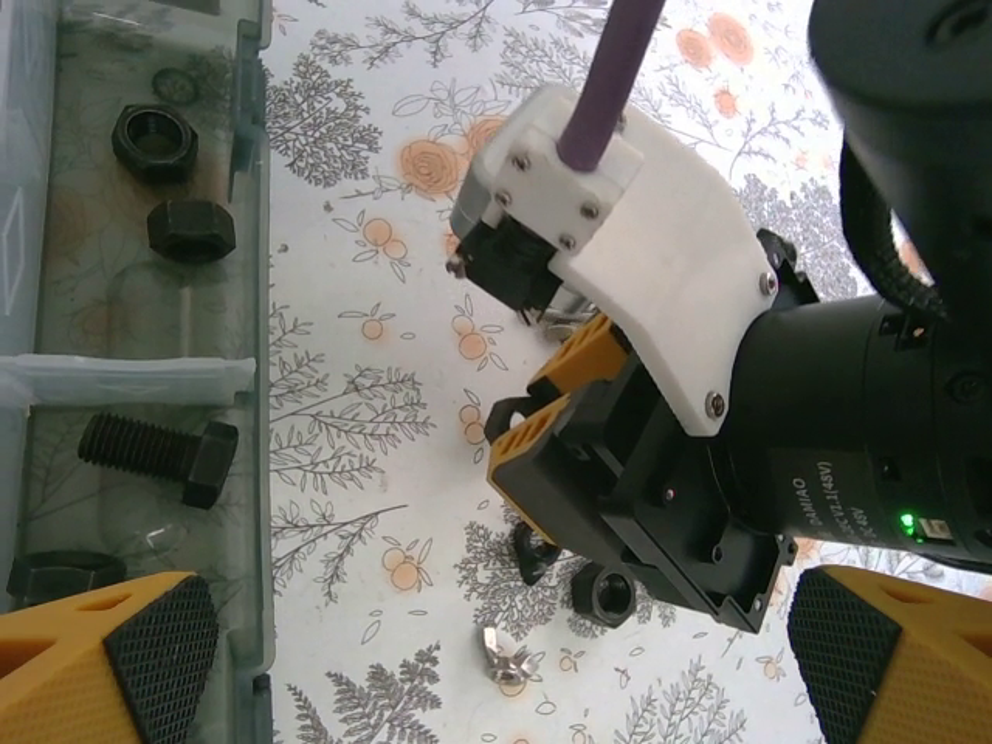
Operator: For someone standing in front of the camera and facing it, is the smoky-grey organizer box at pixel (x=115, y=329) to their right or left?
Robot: Right.
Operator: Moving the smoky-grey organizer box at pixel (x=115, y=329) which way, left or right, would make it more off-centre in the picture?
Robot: Left.
